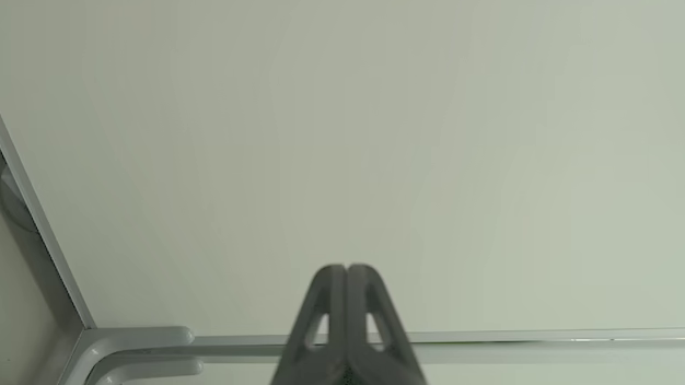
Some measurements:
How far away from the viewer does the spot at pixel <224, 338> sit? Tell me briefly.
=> The depth of the spot at pixel <224, 338> is 87.7 cm.
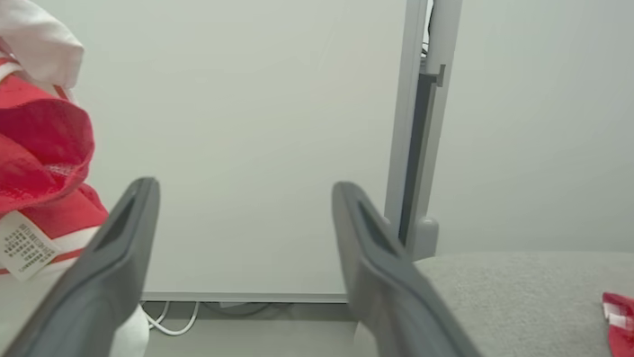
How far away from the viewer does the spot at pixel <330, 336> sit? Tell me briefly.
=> The depth of the spot at pixel <330, 336> is 84.8 cm.
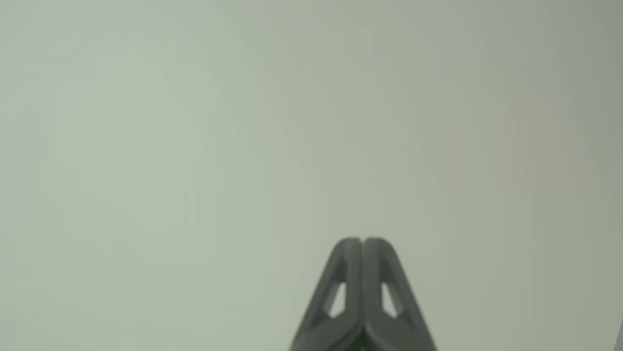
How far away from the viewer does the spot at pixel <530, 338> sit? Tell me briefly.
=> The depth of the spot at pixel <530, 338> is 81.5 cm.
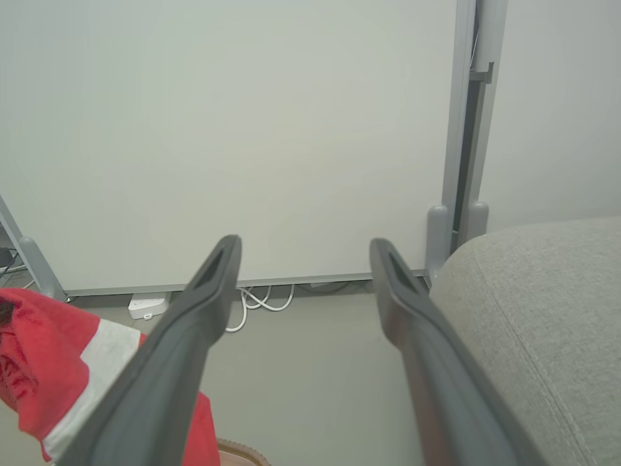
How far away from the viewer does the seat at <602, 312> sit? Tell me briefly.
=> The depth of the seat at <602, 312> is 23.9 cm.
